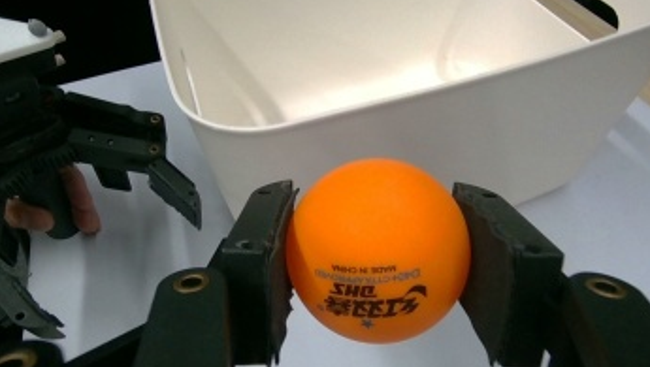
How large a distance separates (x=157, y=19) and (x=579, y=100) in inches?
8.04

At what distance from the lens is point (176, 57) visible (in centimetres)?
20.3

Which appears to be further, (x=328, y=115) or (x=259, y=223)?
(x=328, y=115)

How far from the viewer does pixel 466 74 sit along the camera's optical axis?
0.369 metres

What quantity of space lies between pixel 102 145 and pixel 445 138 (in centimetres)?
17.9

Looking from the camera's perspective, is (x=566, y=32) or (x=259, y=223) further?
(x=566, y=32)

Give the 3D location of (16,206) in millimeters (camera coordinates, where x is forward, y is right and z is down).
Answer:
(246, -185, 13)

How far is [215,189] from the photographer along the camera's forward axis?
31.5 cm

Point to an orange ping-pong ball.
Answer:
(377,245)

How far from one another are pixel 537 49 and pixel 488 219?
0.912ft

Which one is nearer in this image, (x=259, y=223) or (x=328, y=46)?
(x=259, y=223)

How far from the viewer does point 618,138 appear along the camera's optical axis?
1.075 feet

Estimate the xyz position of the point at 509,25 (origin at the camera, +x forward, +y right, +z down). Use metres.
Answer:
(0.319, 0.146, -0.125)

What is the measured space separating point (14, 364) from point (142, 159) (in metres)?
0.184

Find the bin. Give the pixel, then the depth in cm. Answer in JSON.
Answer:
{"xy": [421, 61], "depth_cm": 37.2}

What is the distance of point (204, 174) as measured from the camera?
32.4 cm

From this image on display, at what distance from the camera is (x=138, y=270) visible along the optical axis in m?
0.277

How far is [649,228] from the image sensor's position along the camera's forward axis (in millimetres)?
277

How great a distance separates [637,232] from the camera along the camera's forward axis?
27.5cm
